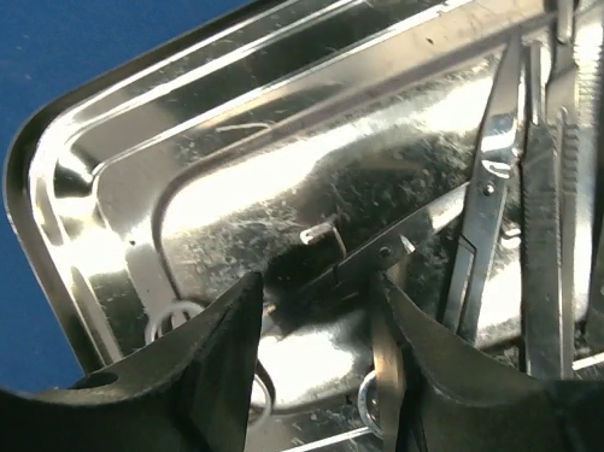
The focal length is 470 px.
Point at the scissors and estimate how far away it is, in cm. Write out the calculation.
Pixel: (499, 145)
Edge pixels: (470, 184), (506, 192)
Size in pixels = sqrt((506 - 470)^2 + (192 - 184)^2) = 37 px
Actual size: about 1.1 cm
Distance from the camera = focal length * actual size / size in pixels = 470 * 1.1 / 37 = 14.0 cm
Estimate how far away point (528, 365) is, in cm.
14.8
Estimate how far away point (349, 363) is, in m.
0.16
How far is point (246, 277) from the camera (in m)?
0.14
